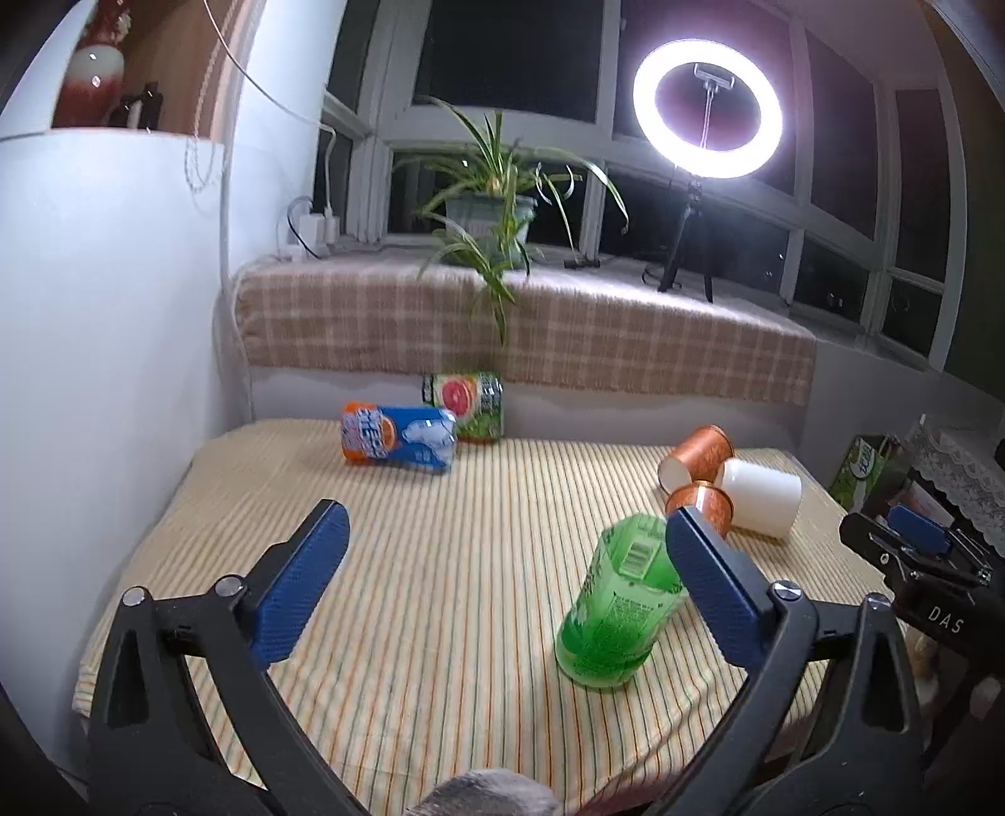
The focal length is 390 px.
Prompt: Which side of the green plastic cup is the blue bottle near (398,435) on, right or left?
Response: left

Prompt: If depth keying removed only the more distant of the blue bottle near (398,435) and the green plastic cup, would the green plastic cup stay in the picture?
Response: yes

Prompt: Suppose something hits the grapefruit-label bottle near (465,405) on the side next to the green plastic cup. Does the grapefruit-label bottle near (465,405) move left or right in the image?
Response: left

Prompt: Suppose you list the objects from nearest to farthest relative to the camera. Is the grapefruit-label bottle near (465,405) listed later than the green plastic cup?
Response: yes

